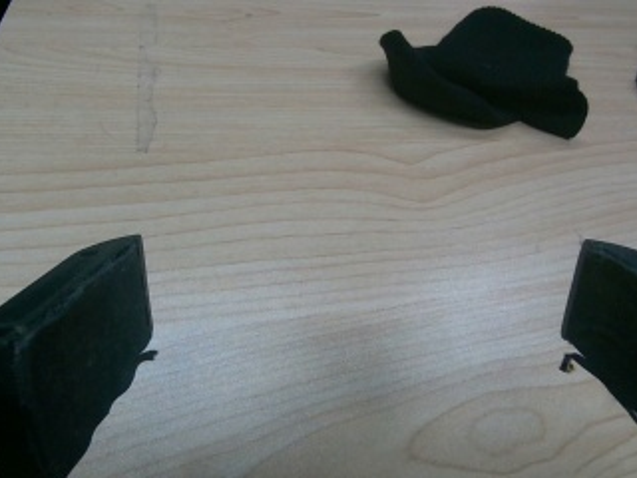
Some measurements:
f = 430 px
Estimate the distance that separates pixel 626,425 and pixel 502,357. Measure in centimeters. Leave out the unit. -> 4.0
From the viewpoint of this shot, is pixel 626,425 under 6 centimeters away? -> no
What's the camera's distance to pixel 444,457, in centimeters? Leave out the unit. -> 12.2
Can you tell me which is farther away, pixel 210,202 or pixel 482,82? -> pixel 482,82
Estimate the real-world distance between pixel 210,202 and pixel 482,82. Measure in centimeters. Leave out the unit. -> 15.4
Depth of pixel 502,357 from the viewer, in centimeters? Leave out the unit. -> 14.4
